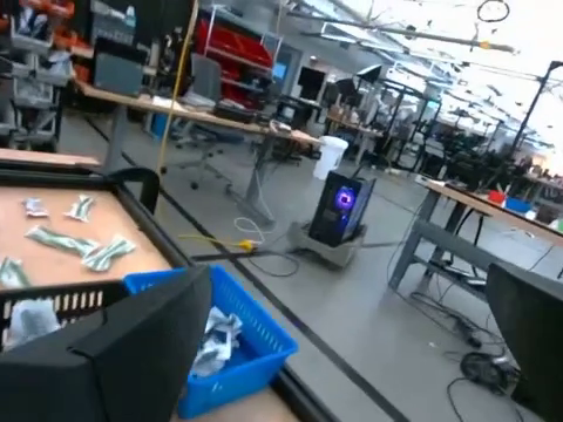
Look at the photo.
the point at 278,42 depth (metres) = 4.1
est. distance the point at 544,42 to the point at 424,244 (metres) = 2.7
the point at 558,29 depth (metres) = 3.6
